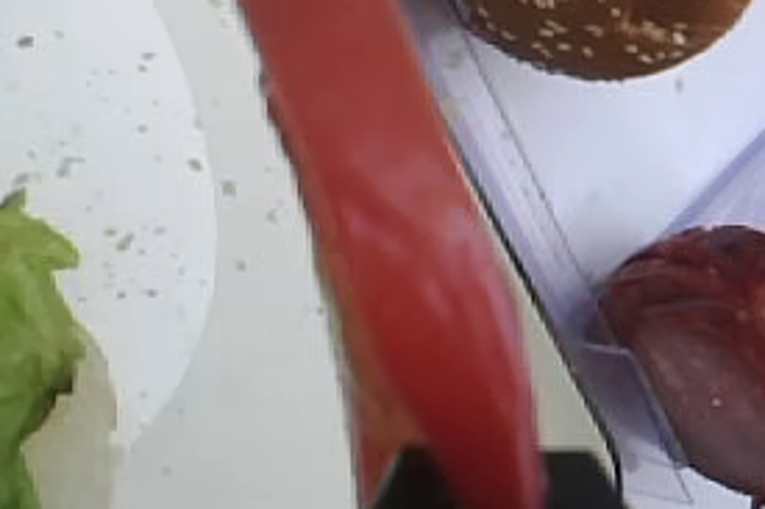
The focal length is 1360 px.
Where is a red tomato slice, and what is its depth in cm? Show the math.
Position in the image: (368, 176)
Edges: (319, 252), (474, 210)
Size in pixels = sqrt((474 - 319)^2 + (252 - 210)^2) = 161 px
Real size: about 1.2 cm
Depth = focal length * real size / size in pixels = 1360 * 1.2 / 161 = 10.1 cm
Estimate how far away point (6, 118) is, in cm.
26.3
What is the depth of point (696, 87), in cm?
39.1
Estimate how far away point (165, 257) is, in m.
0.286
